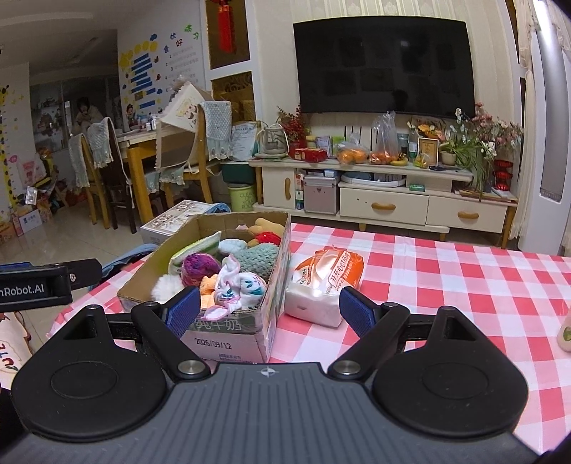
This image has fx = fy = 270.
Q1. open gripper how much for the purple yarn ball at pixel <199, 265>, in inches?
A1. 1.4 inches.

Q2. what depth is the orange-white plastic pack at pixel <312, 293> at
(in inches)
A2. 14.1 inches.

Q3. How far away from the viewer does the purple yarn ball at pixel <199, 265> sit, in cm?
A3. 35.2 centimetres.

